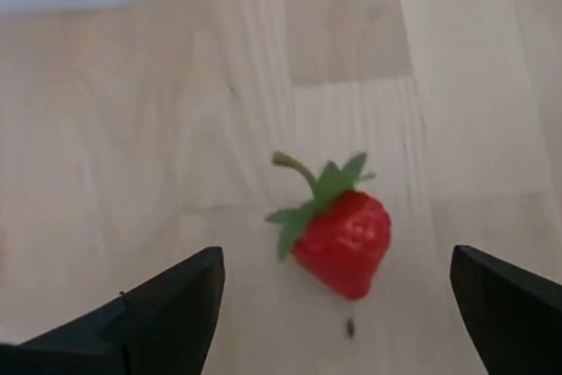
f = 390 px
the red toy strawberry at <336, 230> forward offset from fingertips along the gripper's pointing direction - 11 mm.
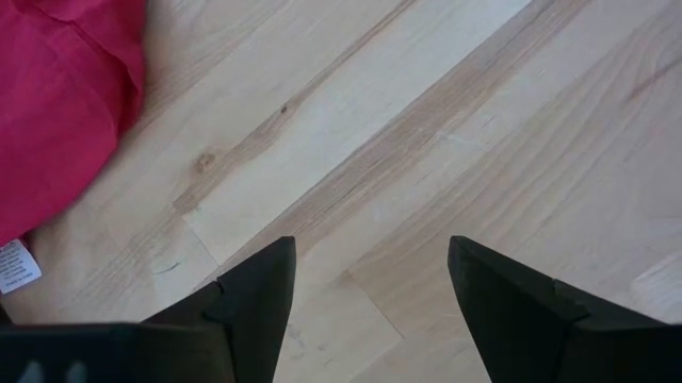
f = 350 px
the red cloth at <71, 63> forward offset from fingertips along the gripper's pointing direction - 97 mm.
